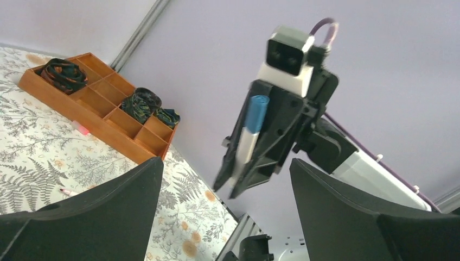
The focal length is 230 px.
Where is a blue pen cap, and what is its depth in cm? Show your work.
Location: (259, 100)
Edge pixels: (250, 132), (260, 95)
Span in pixels = sqrt((260 - 250)^2 + (132 - 95)^2) = 38 px
Actual span ≈ 3.2 cm
Distance from the camera = focal length * actual span / span in pixels = 230 * 3.2 / 38 = 19.4 cm
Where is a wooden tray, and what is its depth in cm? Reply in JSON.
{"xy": [106, 126], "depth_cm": 54.1}
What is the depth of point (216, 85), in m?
0.79
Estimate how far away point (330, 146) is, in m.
0.33
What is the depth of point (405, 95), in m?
0.63
